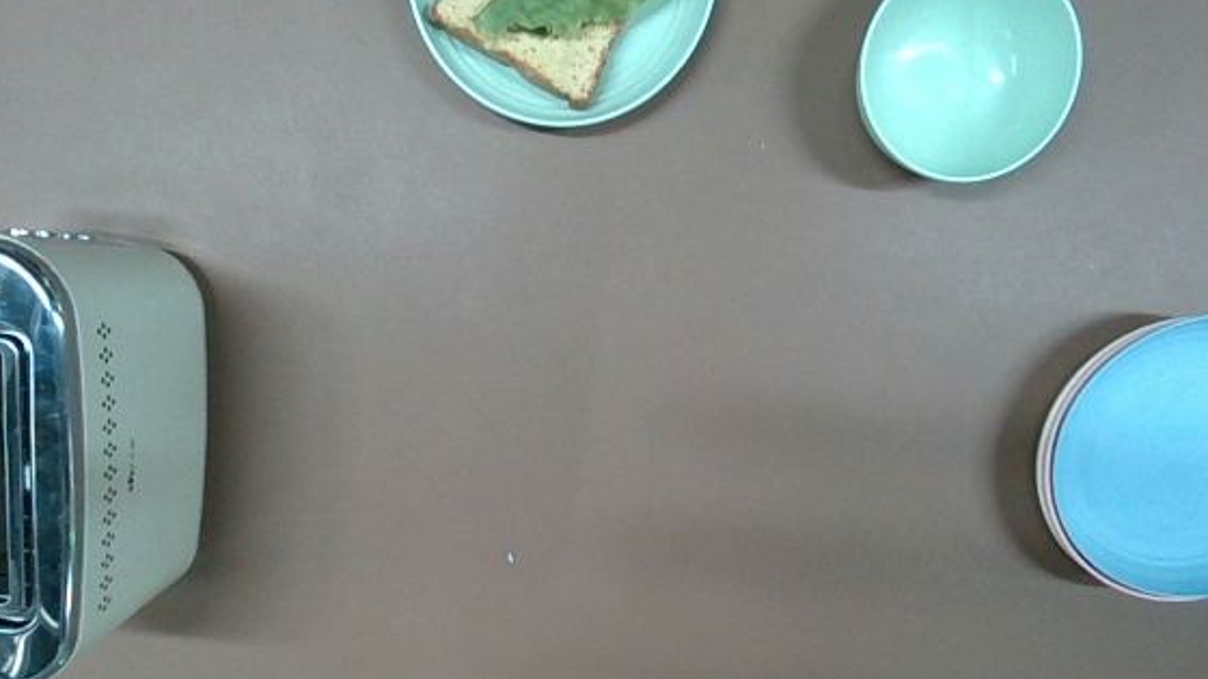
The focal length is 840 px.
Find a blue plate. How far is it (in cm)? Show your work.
Position in the image: (1150, 445)
Edge pixels: (1149, 333), (1149, 596)
Size in the image = 596 − 333 = 263 px
Physical size ≈ 18.2 cm
Depth = focal length × physical size ÷ size in the image = 840 × 18.2 ÷ 263 = 58.1 cm
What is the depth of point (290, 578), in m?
0.626
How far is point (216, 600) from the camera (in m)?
0.629
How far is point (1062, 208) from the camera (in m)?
0.567
